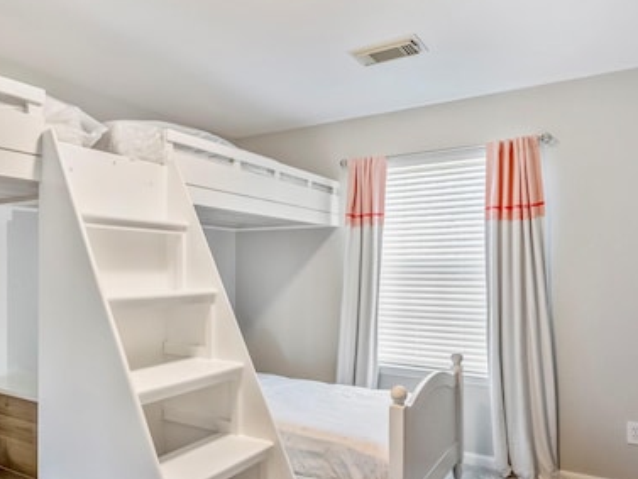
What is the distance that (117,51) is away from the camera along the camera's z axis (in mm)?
2593

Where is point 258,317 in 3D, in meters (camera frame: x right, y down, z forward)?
(-0.51, 0.65, 4.06)

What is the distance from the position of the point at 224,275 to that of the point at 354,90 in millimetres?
1876

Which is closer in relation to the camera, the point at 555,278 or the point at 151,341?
the point at 151,341

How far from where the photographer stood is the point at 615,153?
9.80 ft

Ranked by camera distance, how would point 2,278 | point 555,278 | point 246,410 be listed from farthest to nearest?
point 555,278, point 2,278, point 246,410

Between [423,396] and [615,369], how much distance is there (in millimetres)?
1343

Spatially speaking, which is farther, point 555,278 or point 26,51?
point 555,278

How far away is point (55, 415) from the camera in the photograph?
5.43 ft

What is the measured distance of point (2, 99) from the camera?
174cm

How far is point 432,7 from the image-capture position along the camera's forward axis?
2.27 m

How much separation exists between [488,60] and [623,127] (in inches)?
35.0

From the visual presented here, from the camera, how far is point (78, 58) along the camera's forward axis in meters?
2.65

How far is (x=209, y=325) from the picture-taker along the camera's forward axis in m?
2.00

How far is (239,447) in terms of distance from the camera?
5.85ft

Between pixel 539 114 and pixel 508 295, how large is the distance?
3.66ft

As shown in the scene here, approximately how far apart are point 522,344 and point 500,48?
1654mm

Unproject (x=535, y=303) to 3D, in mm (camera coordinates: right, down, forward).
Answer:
(1271, 391, 3002)

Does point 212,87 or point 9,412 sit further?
point 212,87

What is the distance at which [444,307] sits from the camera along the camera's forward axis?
340 centimetres

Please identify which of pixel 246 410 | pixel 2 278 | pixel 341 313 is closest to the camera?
pixel 246 410

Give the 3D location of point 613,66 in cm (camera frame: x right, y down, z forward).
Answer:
(161, -94, 295)

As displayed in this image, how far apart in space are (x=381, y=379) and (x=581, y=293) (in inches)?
55.0
